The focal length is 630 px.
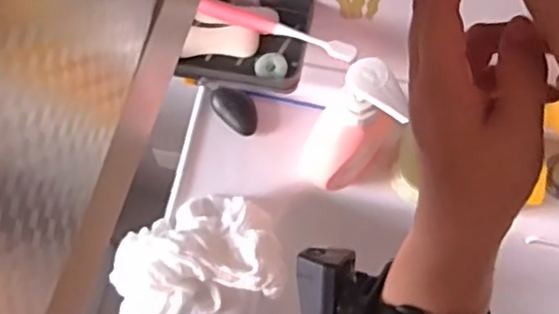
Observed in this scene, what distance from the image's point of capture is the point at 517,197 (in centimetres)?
32.0

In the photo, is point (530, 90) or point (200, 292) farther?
point (200, 292)

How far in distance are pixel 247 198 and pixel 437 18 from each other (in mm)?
379

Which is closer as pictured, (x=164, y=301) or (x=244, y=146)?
(x=164, y=301)

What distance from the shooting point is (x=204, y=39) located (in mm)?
581

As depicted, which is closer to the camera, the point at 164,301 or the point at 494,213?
the point at 494,213

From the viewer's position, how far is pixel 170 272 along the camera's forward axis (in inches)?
23.90

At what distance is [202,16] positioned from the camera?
1.908 feet

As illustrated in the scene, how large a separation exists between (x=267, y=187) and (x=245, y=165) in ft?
0.115

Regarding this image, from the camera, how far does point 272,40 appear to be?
577mm

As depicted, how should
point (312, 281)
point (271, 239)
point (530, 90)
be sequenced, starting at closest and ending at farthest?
1. point (530, 90)
2. point (312, 281)
3. point (271, 239)

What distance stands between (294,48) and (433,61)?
27.7 centimetres

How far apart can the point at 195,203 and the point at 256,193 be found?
0.212 ft

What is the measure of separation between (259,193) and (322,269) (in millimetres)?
308

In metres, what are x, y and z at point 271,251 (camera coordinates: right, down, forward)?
(-0.009, 0.097, 0.640)

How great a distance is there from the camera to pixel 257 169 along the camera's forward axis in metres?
0.674

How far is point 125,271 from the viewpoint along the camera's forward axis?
25.09 inches

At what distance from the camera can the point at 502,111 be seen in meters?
0.308

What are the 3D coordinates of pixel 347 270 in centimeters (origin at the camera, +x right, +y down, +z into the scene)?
(3.9, 6.6, 36.6)

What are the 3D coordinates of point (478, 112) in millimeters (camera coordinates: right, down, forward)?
(95, -21, 305)

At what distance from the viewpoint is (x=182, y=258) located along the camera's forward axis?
1.987 ft

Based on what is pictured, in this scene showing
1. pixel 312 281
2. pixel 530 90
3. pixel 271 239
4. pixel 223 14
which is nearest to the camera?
pixel 530 90

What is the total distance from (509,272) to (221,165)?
1.257 feet
